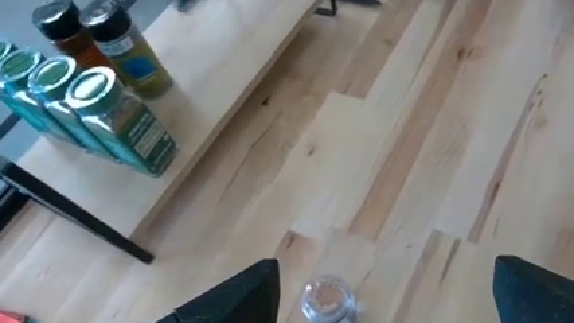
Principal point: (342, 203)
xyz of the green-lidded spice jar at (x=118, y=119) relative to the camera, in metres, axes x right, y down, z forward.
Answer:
[-0.193, -0.072, 0.374]
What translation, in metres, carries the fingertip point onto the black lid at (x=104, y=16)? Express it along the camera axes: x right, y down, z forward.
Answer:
[-0.235, -0.195, 0.298]
